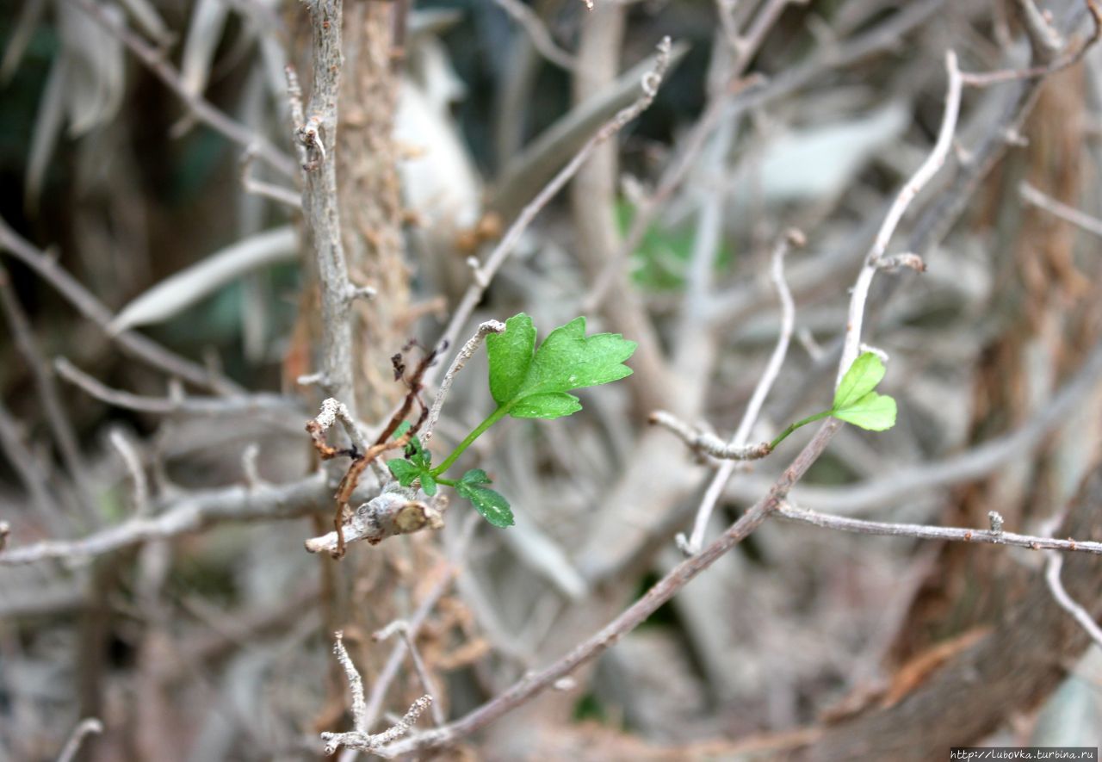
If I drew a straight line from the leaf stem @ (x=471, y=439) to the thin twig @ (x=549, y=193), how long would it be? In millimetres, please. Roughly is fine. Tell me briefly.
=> I'd say 93 mm.
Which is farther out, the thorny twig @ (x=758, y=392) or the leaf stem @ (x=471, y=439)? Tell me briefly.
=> The thorny twig is more distant.
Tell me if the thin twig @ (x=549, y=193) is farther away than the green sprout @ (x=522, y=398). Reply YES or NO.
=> YES.
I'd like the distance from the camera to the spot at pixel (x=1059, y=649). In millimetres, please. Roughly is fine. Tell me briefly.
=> It's 342 mm away.
